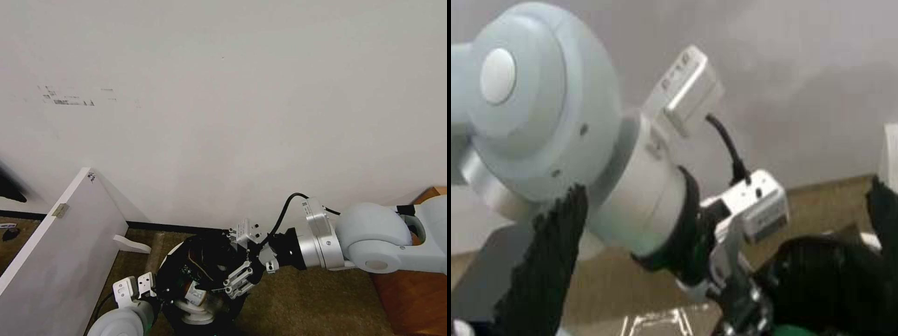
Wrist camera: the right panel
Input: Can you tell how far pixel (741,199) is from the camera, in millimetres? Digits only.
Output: 383
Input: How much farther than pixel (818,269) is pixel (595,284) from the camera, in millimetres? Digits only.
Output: 404
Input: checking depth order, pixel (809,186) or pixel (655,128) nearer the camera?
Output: pixel (655,128)
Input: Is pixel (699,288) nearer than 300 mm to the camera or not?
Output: Nope.
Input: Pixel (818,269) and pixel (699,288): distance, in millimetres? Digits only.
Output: 113
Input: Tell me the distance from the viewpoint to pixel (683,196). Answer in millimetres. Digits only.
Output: 353
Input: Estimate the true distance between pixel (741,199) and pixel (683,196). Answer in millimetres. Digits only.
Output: 61
